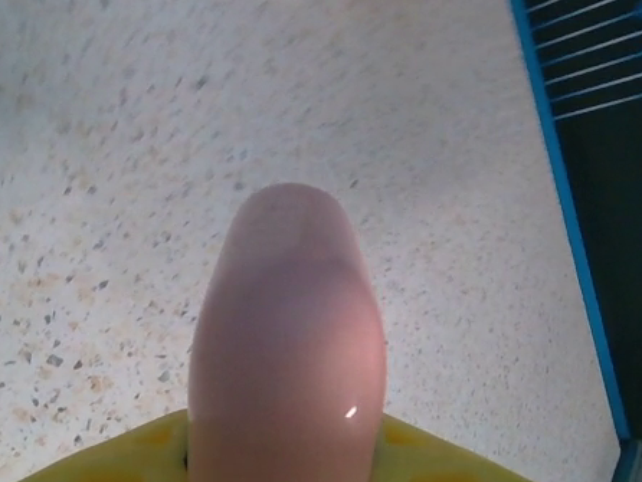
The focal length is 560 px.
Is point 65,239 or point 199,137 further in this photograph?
point 199,137

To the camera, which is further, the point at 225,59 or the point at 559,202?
the point at 559,202

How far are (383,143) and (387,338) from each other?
109mm

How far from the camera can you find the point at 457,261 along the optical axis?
371 mm

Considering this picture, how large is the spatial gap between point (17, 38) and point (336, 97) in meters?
0.163

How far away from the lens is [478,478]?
0.226ft

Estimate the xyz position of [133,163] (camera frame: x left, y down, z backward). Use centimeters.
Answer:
(6.6, -2.7, -19.2)

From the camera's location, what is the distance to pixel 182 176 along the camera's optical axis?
0.682ft

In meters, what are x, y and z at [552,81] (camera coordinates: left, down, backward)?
(-0.230, -0.160, -0.580)

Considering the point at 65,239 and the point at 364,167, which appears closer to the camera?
the point at 65,239

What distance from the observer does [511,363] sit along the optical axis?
1.355ft

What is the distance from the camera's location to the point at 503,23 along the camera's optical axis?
49.5cm

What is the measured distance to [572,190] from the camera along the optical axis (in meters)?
0.602

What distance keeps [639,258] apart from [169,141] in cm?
53.6

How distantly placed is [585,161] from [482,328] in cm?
29.1

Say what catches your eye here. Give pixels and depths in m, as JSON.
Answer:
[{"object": "salmon-pink case", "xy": [288, 384], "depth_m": 0.053}]

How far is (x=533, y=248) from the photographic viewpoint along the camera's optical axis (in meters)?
0.476

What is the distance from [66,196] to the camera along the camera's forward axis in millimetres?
171
